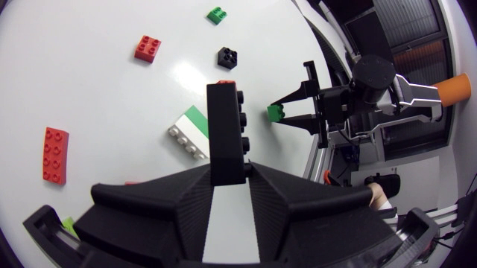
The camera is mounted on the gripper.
1. How broad is the black brick? Tell me briefly.
Looks like 2.3 centimetres.
2. What is the longest dimension of the black brick? Answer in a sentence.
It measures roughly 7.1 centimetres.
